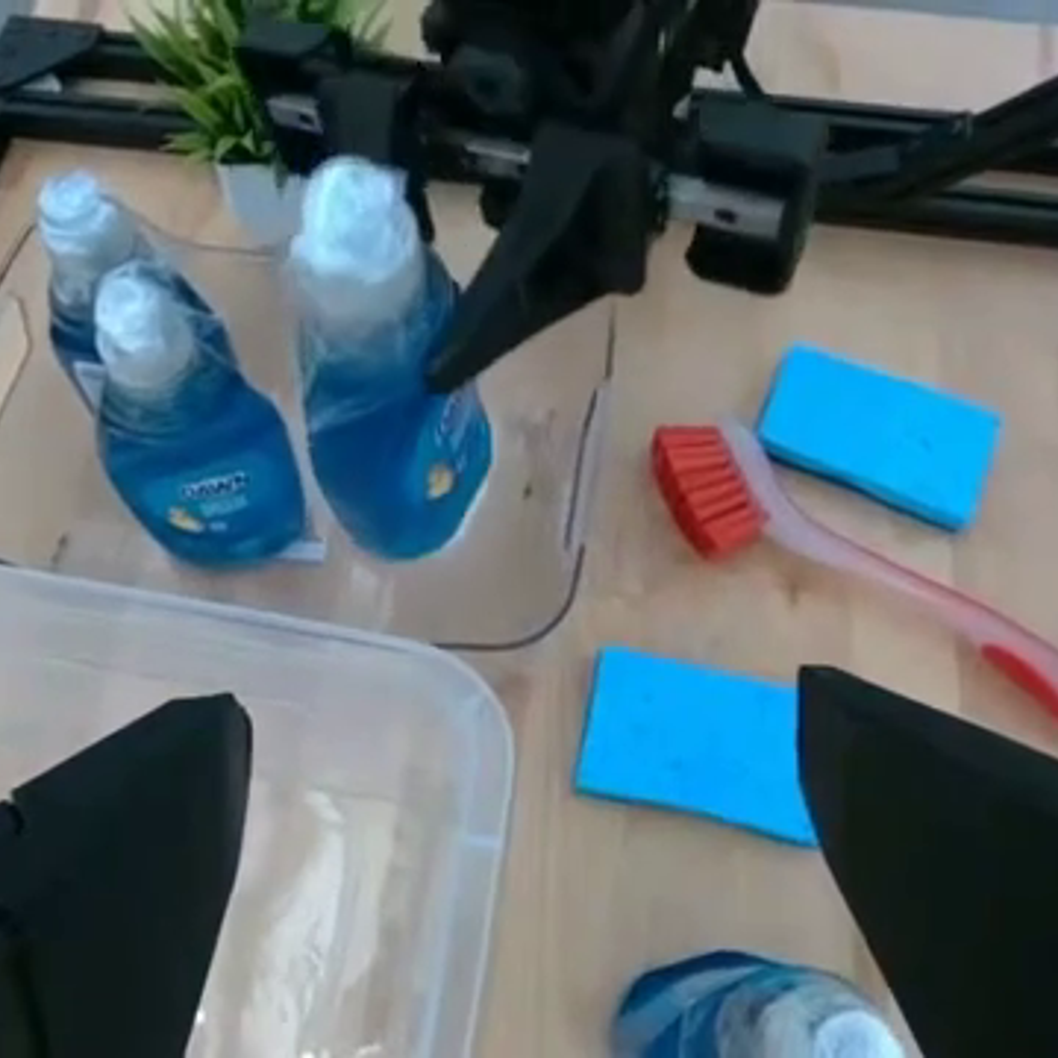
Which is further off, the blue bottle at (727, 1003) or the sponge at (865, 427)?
the sponge
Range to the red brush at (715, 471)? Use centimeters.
roughly 43.3 cm
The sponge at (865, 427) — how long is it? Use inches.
roughly 4.1 in
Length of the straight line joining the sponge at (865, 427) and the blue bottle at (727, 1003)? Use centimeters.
roughly 29.5 cm
